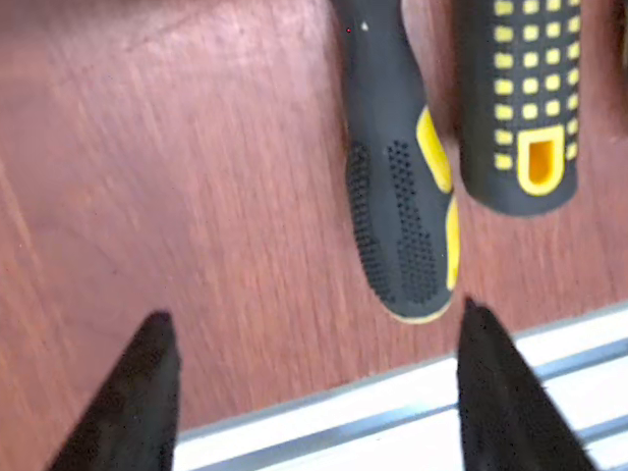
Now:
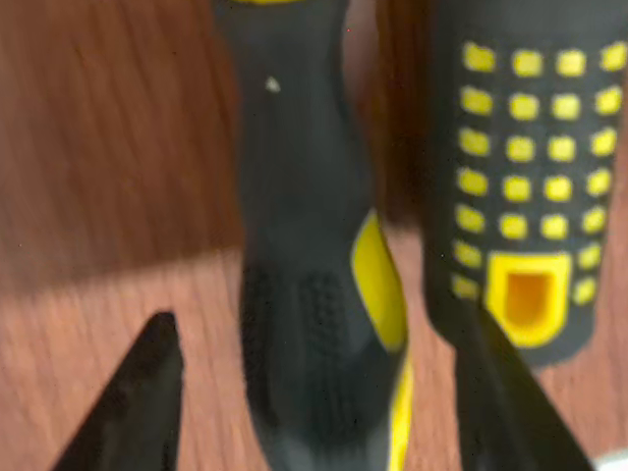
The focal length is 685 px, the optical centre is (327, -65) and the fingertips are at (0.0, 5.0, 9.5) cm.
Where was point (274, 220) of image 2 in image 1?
[368, 111]
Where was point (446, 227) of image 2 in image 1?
[489, 121]
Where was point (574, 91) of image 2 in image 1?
[556, 20]
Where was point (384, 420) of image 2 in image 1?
[443, 238]
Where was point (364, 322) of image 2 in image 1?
[427, 172]
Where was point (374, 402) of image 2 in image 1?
[436, 225]
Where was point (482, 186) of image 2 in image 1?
[510, 88]
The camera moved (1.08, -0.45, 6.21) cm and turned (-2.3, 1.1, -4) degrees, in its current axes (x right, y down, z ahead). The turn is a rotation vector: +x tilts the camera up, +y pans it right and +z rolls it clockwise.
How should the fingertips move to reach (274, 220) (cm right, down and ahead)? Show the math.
Same point in image 1: (368, 111)
Lens distortion: small
Without the rotation = (368, 111) rotated by (2.3, -1.1, 4) degrees = (343, 84)
Shift in y = 84 - 220 = -136 px
Pixels from centre = 84 - (-65) = 149 px
Depth = (focal length × move down - pixels from centre × move ahead) / shift = (685 × (-0.45) - 149 × 6.21) / (-136) = (-308.25 - 925.29) / (-136) = -1233.54 / (-136) = 9.1 cm
Right of the camera ≈ -0.7 cm
Down from the camera ≈ 3.5 cm
Offset = (right, down, depth) - fingertips = (-0.7, 3.5, 9.1) - (0.0, 5.0, 9.5) = (-0.7, -1.5, -0.4) cm
If I closed now, would that point be between the fingertips? maybe
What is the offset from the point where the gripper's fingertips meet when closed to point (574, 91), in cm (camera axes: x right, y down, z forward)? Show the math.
Same point in image 1: (556, 20)
Lens distortion: small
Without the rotation = (556, 20) rotated by (2.3, -1.1, 4) degrees = (535, 7)
Shift in y = 7 - 91 = -84 px
Pixels from centre = 7 - (-65) = 72 px
Depth = (focal length × move down - pixels from centre × move ahead) / shift = (685 × (-0.45) - 72 × 6.21) / (-84) = (-308.25 - 447.12) / (-84) = -755.37 / (-84) = 9.0 cm
Right of the camera ≈ 3.3 cm
Down from the camera ≈ 1.9 cm
Offset = (right, down, depth) - fingertips = (3.3, 1.9, 9.0) - (0.0, 5.0, 9.5) = (3.3, -3.1, -0.5) cm
If I closed now, would that point be between the fingertips? no
